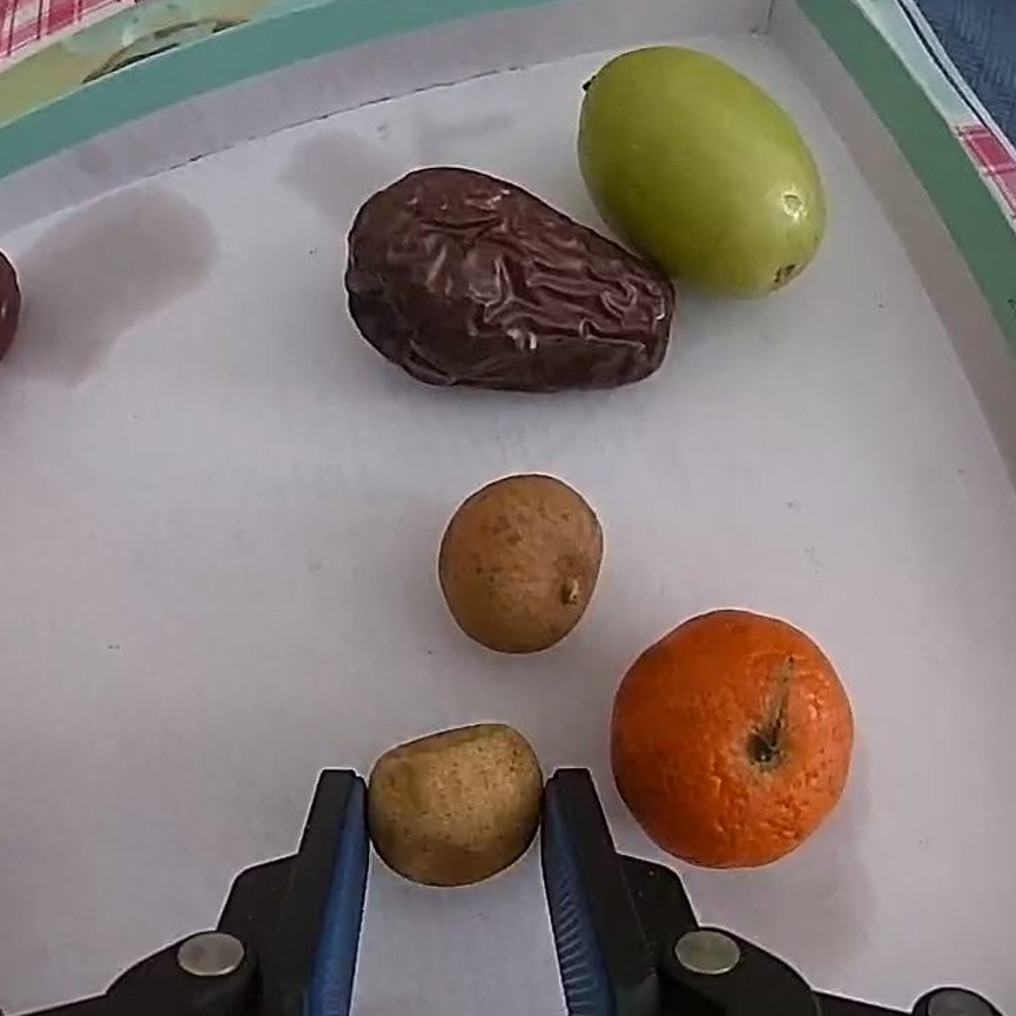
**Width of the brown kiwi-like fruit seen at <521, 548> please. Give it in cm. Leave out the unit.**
2.3

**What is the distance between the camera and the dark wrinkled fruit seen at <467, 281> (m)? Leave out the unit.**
0.121

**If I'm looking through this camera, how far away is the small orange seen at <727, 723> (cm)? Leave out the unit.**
10.1

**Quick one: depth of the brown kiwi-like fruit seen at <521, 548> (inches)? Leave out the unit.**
4.6

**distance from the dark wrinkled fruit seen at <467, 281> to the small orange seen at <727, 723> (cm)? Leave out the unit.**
7.3

